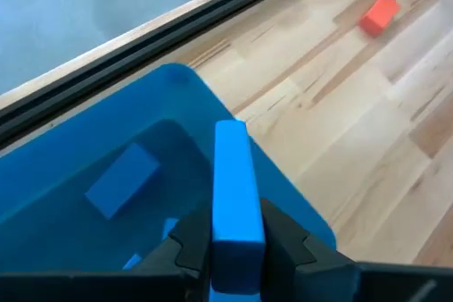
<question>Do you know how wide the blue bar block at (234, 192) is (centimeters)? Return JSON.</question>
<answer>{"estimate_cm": 1.4}</answer>
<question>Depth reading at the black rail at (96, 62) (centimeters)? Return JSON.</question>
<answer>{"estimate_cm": 27.1}</answer>
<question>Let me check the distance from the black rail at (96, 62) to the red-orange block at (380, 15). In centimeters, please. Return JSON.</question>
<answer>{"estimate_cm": 36.1}</answer>
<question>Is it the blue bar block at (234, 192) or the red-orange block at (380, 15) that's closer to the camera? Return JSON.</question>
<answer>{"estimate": "blue bar block"}</answer>
